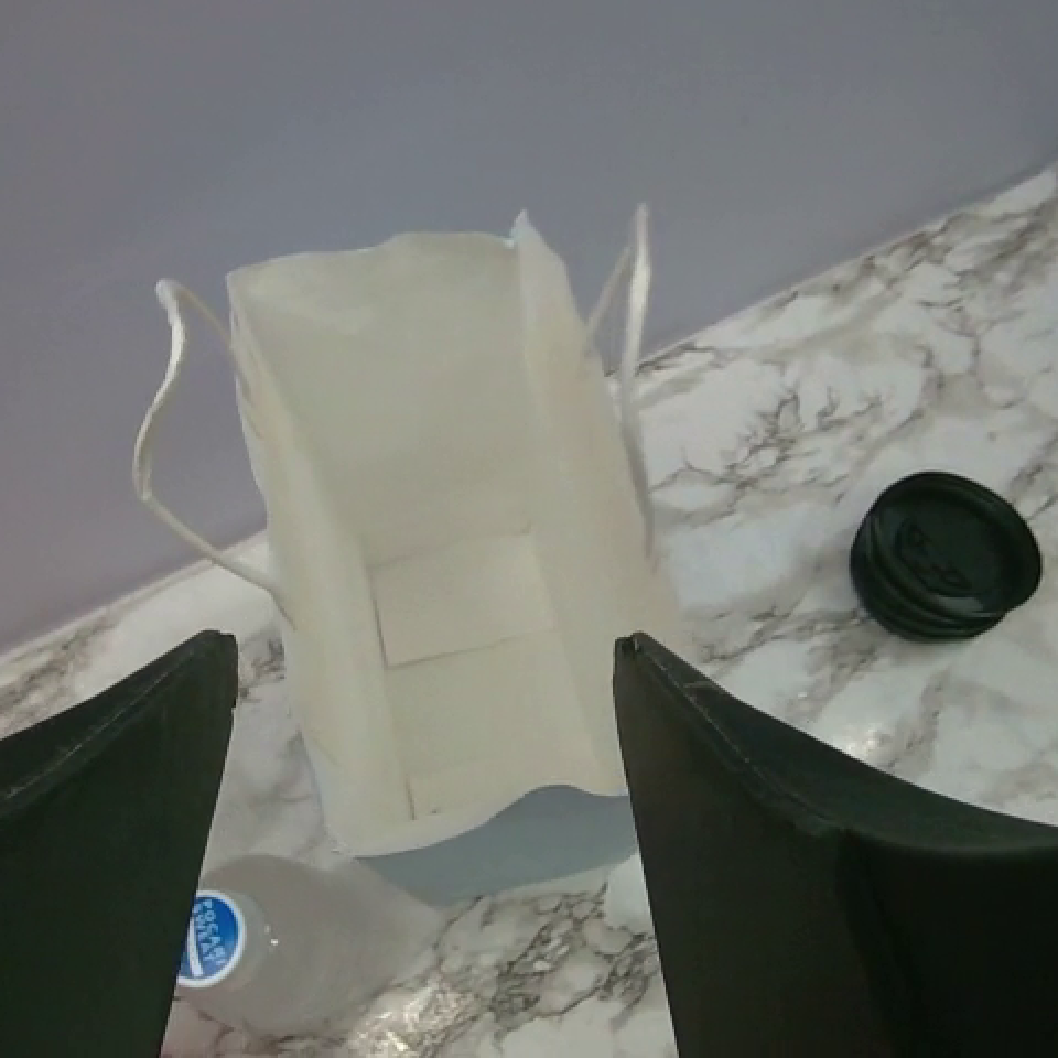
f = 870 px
width of the black sip lid: 99 millimetres
the black sip lid depth from viewpoint: 488 millimetres
the bag @ (450, 479) depth value: 484 millimetres
estimated 3D distance, the bag @ (450, 479) to the black sip lid @ (946, 556): 285 millimetres
